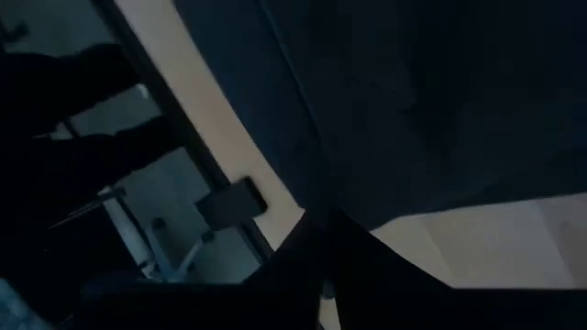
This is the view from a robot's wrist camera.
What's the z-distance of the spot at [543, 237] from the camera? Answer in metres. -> 0.128 metres
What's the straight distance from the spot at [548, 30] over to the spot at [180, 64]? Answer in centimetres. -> 17.4 centimetres
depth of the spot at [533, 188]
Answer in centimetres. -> 12.0 centimetres
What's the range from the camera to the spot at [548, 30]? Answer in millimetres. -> 98 millimetres
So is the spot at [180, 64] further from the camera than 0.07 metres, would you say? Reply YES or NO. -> YES
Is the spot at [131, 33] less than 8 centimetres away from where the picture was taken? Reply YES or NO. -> NO
